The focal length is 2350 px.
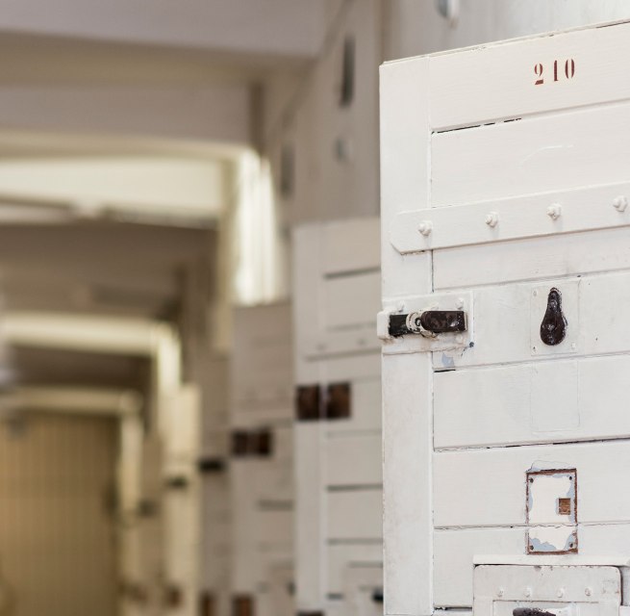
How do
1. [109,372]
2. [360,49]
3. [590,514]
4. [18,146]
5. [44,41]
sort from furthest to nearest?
[109,372]
[18,146]
[44,41]
[360,49]
[590,514]

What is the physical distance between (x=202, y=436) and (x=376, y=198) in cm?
566

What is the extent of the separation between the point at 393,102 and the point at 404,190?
278mm

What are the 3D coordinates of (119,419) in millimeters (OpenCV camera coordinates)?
(-3575, 2034, 42933)

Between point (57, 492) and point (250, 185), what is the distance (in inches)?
1010

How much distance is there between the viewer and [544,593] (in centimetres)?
581

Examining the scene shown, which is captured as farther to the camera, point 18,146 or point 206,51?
point 18,146

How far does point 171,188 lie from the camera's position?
1971 centimetres

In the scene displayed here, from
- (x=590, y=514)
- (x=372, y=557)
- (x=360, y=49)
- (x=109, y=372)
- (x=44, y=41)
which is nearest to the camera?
(x=590, y=514)

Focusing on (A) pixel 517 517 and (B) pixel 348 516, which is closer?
(A) pixel 517 517

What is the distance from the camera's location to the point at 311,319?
30.7 feet

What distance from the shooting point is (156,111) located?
54.5 ft

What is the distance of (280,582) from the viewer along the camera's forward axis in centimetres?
1197

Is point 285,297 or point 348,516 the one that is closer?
point 348,516

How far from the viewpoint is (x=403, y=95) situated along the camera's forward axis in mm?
6548

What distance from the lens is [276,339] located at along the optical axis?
12.0 meters

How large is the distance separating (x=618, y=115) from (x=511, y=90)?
425 millimetres

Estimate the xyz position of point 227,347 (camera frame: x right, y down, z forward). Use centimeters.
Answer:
(-72, 33, 1916)

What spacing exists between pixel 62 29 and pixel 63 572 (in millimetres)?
29489

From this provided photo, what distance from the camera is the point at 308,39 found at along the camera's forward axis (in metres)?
13.3

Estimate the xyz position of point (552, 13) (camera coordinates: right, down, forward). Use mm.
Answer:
(731, -904, 7213)

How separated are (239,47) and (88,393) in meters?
26.2

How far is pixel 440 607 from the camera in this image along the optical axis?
614 cm
